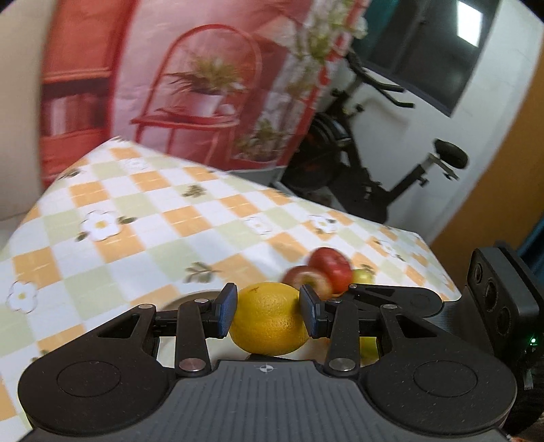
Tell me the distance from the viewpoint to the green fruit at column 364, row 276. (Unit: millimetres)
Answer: 361 millimetres.
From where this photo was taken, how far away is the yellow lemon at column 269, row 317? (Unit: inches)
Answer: 5.8 inches.
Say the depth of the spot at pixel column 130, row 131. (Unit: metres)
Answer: 0.681 metres.
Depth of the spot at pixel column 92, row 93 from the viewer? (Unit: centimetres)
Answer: 49.2 centimetres.
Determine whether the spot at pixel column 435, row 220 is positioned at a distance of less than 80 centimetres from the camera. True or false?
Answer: False.
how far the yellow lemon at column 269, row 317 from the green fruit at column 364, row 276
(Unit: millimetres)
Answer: 259 millimetres.
